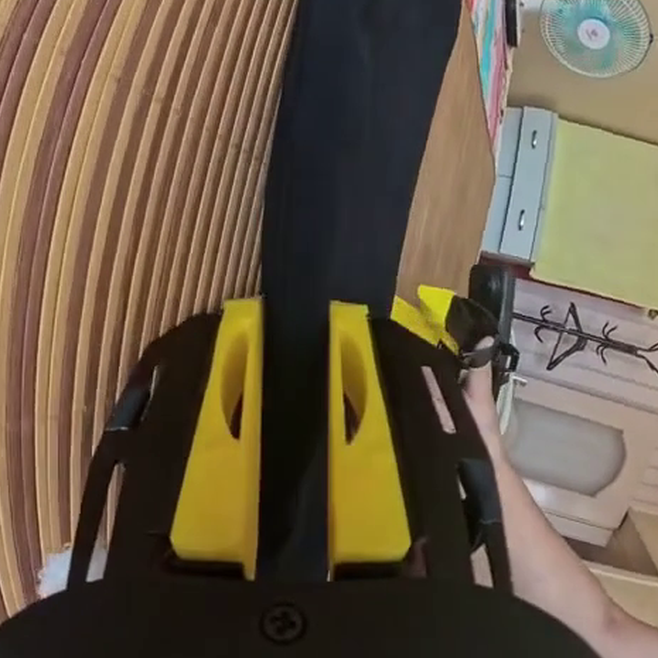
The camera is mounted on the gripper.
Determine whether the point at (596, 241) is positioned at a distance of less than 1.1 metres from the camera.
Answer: No
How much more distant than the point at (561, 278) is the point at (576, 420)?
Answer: 0.42 metres, approximately.
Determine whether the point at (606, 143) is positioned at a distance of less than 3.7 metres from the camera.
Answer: Yes
